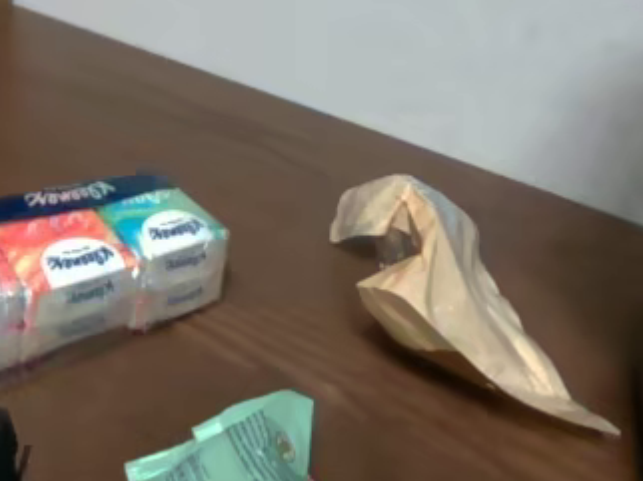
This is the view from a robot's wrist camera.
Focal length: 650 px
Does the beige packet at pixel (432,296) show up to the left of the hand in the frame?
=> No.
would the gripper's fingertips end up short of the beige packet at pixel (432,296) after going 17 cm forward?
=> Yes.
